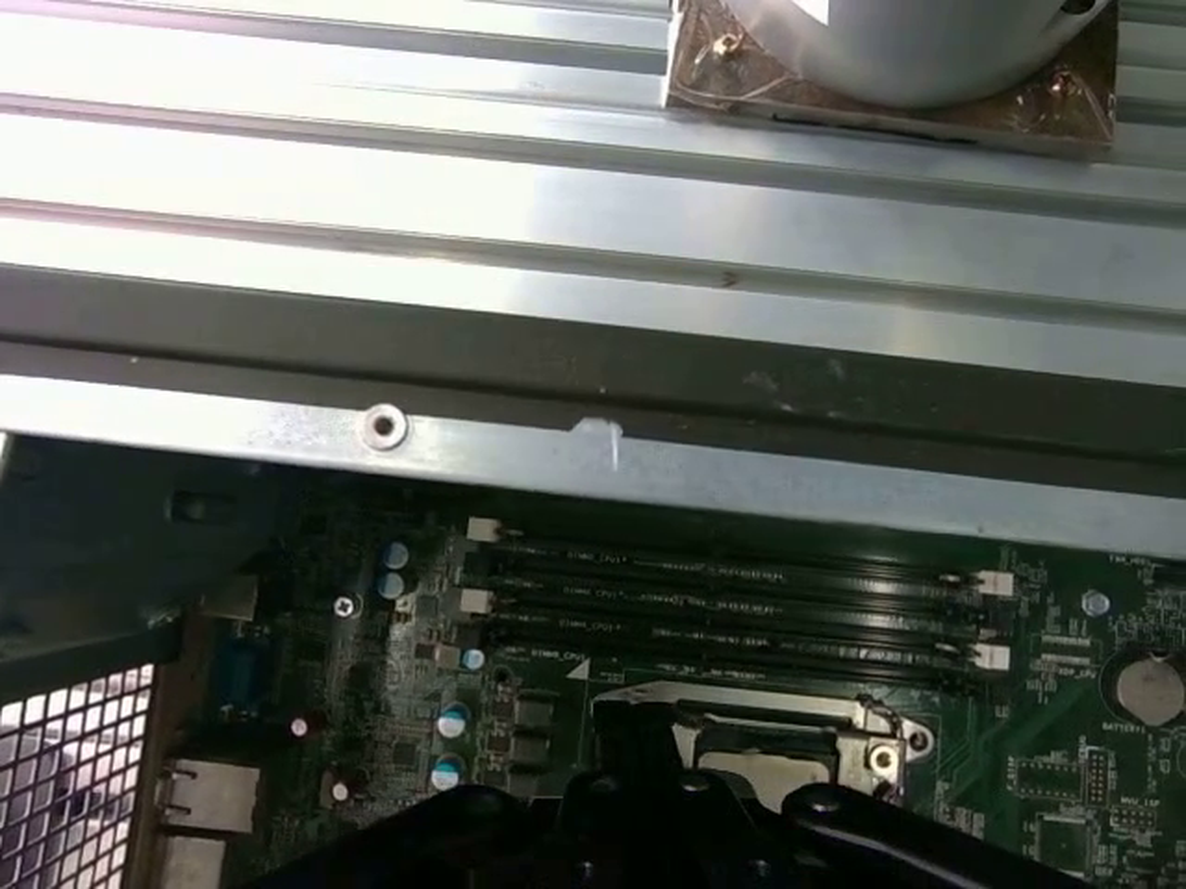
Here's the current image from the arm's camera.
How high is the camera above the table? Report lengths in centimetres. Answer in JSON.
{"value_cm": 25.0}
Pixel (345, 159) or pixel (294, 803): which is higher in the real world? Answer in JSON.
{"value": "pixel (294, 803)"}
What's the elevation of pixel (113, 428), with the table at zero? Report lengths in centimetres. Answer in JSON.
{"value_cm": 16.9}
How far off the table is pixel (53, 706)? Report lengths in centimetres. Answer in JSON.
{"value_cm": 9.2}
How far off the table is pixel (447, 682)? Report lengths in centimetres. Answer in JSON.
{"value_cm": 2.2}
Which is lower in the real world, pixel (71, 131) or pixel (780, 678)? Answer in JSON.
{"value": "pixel (71, 131)"}
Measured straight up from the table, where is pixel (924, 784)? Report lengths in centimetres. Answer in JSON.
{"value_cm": 2.3}
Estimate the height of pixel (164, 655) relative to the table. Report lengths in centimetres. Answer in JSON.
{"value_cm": 5.5}
